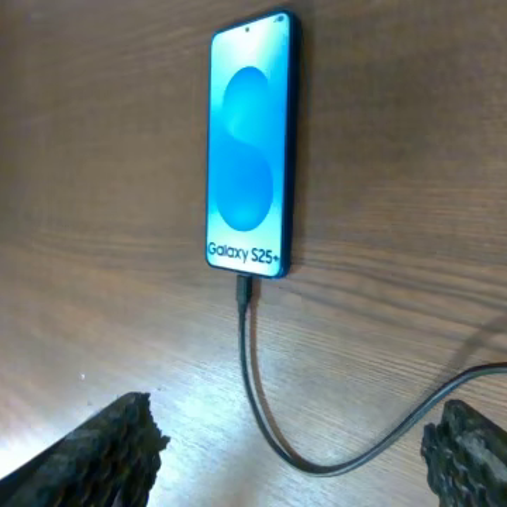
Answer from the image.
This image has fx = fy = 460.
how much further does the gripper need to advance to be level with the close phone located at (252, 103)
Around 0.224 meters forward.

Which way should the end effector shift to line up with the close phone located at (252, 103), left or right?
Left, as far as I can tell.

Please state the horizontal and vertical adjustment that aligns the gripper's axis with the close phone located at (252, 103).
Move the gripper 0.029 meters left and 0.037 meters up.

